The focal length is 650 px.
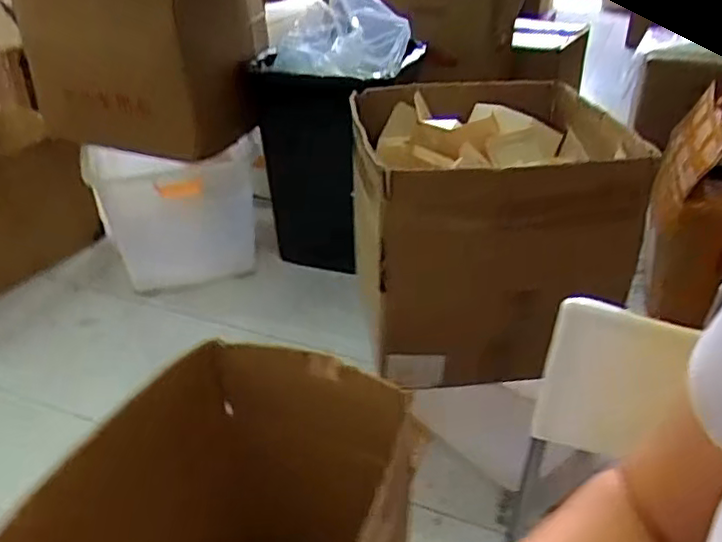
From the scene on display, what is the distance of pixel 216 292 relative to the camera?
1866 millimetres

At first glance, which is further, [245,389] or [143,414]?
[245,389]

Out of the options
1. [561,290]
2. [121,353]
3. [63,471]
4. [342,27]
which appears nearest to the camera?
[63,471]

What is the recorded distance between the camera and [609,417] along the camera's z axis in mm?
604

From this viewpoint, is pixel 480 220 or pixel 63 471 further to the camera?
pixel 480 220

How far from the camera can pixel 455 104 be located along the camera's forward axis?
129.3 centimetres

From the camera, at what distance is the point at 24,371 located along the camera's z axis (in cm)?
164.3

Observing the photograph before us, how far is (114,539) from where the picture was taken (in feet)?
3.021

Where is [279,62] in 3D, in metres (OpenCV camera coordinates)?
(-0.219, -0.560, 1.733)

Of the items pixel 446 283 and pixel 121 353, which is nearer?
pixel 446 283

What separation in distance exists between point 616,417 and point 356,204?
0.879 meters

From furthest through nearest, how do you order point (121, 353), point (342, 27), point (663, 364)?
point (342, 27) → point (121, 353) → point (663, 364)

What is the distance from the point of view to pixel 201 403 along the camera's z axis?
96.4 cm

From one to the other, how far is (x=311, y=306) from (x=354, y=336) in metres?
0.209

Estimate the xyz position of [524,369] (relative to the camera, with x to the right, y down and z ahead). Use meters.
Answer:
(0.291, 0.175, 1.147)

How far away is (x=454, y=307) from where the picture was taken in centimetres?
106.6

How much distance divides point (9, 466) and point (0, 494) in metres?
0.064

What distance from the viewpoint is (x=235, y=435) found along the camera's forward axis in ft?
3.387

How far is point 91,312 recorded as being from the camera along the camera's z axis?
1.778m

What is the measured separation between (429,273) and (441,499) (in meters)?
0.532

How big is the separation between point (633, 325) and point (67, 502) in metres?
0.692

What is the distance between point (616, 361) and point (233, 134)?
1.740 metres

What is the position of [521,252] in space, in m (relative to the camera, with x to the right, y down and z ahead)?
(0.257, -0.030, 1.033)
